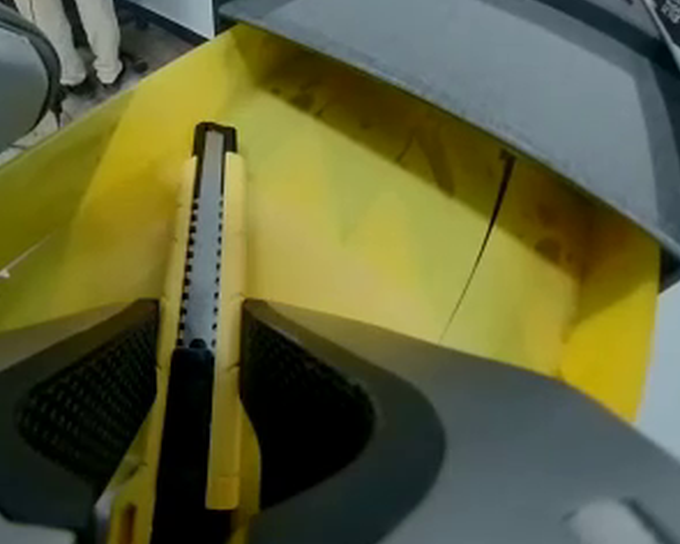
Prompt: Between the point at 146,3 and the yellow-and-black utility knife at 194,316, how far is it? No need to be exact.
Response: 75 inches

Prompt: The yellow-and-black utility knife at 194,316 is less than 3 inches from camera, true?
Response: nope

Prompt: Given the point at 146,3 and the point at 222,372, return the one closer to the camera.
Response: the point at 222,372

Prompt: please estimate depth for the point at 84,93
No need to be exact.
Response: 41 inches

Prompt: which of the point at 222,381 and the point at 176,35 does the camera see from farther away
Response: the point at 176,35

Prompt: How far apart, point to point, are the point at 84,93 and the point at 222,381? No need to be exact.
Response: 61 inches

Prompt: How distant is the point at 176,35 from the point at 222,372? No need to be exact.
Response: 69 inches

